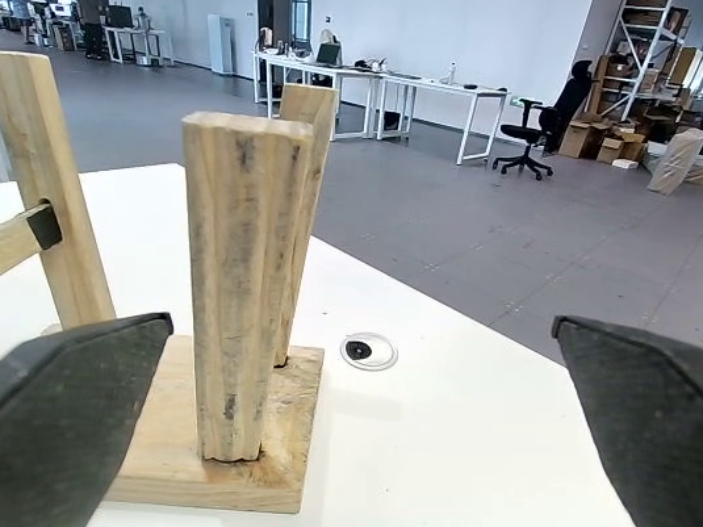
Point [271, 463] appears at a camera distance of 0.241 metres.
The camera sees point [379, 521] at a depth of 0.239 metres.
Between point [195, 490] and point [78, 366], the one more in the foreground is point [78, 366].
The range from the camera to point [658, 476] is 0.059 metres.
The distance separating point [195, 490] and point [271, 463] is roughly 0.045 metres.
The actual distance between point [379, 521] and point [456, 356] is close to 0.188 metres.
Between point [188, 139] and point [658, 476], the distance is 0.141 metres.
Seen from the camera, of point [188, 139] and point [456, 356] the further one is point [456, 356].
